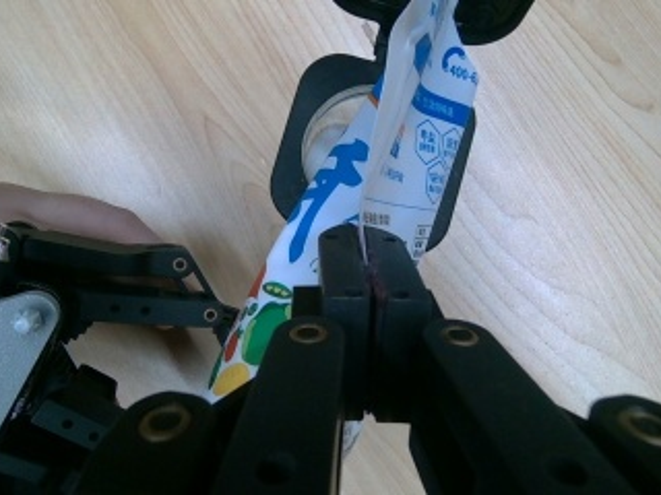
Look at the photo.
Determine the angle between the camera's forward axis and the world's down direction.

Approximately 3°.

